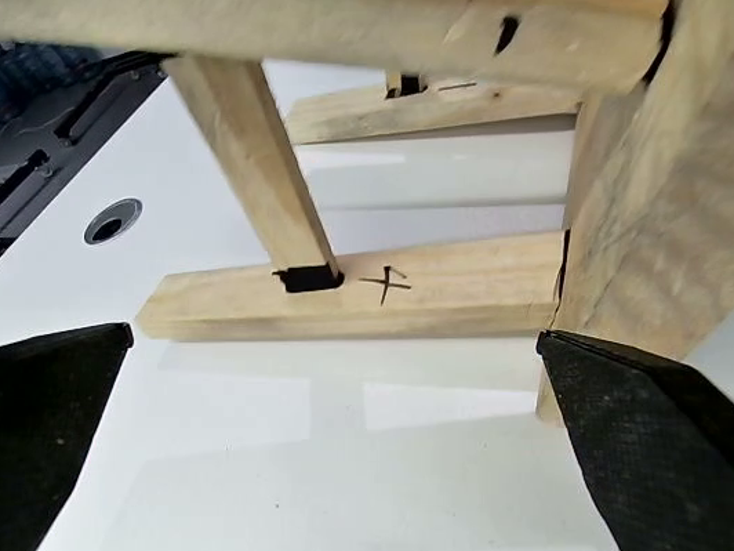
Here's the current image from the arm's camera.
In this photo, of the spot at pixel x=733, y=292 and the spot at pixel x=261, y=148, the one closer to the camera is the spot at pixel x=733, y=292.
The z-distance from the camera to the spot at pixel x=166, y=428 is 8.3 inches.
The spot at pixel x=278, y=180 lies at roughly 5.7 inches from the camera.
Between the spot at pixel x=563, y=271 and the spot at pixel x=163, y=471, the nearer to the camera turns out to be the spot at pixel x=563, y=271.
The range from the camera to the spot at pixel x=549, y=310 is 6.3 inches.
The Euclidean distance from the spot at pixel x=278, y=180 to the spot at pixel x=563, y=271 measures 4.3 inches.
